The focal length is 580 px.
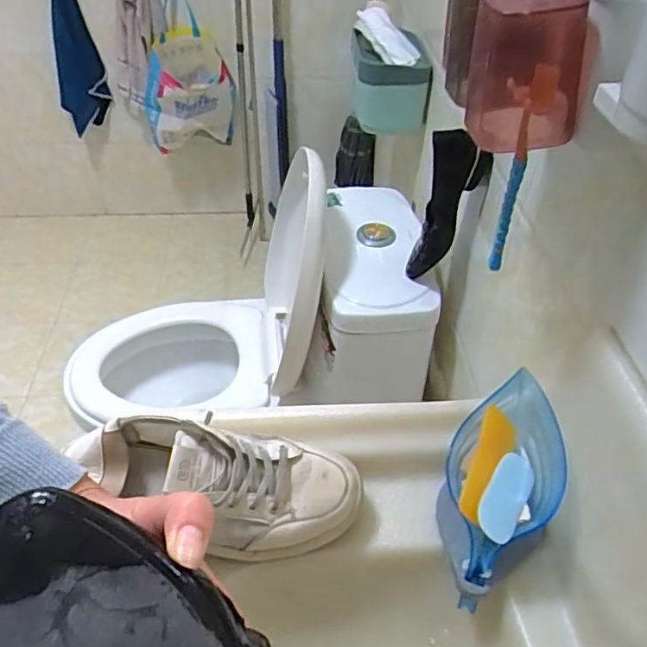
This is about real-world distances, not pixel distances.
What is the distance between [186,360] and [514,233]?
80.9 cm

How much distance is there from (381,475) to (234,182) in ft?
5.873

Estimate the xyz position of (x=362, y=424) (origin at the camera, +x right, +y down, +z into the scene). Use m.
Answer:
(0.036, 0.093, 0.536)

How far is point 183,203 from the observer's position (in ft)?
7.430

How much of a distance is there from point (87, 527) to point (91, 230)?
2205 mm

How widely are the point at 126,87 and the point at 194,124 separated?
279 millimetres

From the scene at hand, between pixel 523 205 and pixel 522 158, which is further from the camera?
pixel 523 205

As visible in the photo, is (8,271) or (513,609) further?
(8,271)

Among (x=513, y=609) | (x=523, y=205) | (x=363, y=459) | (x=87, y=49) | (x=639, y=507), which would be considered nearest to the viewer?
(x=639, y=507)

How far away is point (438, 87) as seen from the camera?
1134 millimetres

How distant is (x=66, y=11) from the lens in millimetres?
1777

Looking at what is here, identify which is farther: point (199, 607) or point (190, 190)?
point (190, 190)

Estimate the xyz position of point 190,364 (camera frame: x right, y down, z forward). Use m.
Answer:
(-0.297, 0.091, 1.295)

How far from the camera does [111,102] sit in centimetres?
197.6

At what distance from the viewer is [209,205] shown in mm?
2255

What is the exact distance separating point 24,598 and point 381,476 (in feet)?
1.169

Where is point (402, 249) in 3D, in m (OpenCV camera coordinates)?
(0.136, -0.128, 1.002)

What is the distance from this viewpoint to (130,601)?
0.232 m

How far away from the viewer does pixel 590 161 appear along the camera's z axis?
1.753 ft

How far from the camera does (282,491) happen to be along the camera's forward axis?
0.466 m

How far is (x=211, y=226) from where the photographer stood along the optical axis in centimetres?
229.0

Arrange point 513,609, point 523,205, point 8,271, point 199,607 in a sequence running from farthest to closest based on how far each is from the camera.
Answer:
point 8,271 → point 523,205 → point 513,609 → point 199,607

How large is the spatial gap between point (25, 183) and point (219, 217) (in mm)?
722
